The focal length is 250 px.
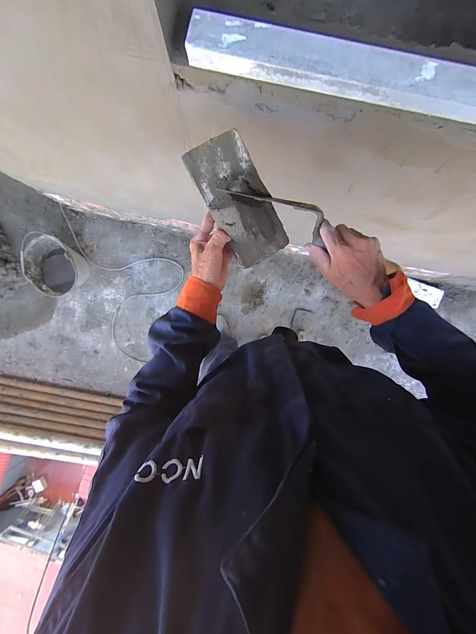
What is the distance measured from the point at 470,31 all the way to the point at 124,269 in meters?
2.333

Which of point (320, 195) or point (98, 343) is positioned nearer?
point (320, 195)

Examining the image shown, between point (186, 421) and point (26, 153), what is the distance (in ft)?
3.089

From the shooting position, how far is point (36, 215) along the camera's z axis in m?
1.350

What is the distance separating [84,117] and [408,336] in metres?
0.744

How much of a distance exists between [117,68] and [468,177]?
0.642m

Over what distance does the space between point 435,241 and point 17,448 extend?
6.136 ft

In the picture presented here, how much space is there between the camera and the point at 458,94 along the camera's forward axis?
1.099 feet

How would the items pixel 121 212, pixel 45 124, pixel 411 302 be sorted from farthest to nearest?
pixel 121 212
pixel 45 124
pixel 411 302

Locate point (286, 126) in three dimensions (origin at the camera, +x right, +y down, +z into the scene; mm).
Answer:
(83, -326, 435)

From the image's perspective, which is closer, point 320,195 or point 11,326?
point 320,195

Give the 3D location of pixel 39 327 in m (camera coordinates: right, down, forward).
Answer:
(-1.097, 0.057, 1.407)

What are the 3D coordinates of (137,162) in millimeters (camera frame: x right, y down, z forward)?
(-265, -406, 671)

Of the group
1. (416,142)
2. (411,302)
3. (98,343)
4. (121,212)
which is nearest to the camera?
(411,302)

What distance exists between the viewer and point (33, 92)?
49.3 centimetres

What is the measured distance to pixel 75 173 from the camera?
2.673 ft

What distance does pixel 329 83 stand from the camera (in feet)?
1.125

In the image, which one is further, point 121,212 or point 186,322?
point 121,212

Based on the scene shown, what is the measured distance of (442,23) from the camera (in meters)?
1.415

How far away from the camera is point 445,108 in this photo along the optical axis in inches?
13.61

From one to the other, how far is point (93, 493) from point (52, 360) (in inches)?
56.14

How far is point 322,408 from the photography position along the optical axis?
0.830 ft

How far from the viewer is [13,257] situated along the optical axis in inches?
54.08
